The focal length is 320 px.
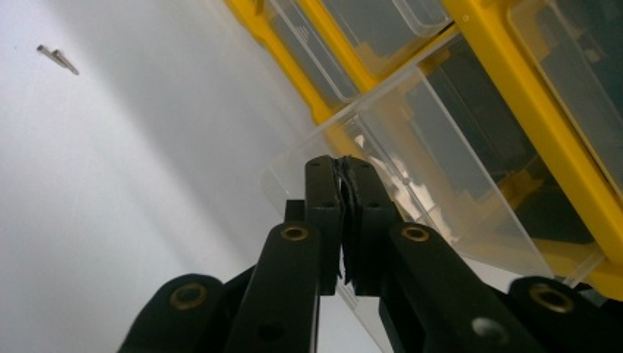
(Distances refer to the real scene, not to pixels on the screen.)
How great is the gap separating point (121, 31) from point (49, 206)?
16.6 centimetres

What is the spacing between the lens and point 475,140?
0.246m

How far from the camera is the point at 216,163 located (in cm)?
30.2

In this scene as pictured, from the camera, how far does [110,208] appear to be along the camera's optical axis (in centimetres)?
28.0

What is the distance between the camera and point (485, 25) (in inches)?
4.68

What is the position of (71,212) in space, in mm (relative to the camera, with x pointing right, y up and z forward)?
(-206, -31, 272)

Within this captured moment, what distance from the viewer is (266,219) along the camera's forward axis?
30.9 centimetres

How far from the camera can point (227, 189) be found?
30.3cm

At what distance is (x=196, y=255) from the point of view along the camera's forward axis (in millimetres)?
293

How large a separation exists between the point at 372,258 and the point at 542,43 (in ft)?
0.359

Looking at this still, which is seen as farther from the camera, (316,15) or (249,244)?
(249,244)

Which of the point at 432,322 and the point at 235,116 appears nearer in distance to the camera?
the point at 432,322

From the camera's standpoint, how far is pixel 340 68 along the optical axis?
213mm

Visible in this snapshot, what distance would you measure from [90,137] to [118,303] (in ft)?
0.484

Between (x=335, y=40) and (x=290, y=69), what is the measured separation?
10.0cm

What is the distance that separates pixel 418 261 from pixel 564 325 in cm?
2.5

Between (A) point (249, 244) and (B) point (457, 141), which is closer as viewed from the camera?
(B) point (457, 141)

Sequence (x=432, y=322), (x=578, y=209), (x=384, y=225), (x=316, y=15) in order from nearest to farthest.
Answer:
(x=432, y=322) → (x=384, y=225) → (x=578, y=209) → (x=316, y=15)

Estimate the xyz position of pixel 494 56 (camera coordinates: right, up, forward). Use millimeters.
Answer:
(71, 46, 123)

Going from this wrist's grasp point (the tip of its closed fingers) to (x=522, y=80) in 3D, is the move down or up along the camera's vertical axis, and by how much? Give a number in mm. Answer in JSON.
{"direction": "up", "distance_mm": 43}

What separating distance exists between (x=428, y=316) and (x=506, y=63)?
109mm

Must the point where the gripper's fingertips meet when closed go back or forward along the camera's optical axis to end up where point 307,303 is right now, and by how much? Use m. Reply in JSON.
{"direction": "back", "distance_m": 0.059}

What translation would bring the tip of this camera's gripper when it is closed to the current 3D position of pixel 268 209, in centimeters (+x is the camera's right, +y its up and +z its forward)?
(-5.0, -2.6, 19.7)

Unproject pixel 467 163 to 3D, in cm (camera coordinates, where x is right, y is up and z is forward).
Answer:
(7.1, 0.5, 14.3)

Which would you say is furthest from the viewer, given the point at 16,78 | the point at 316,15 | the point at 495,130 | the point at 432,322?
the point at 16,78

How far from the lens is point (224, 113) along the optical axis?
30.6 centimetres

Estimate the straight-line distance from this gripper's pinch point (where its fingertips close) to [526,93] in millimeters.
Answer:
84
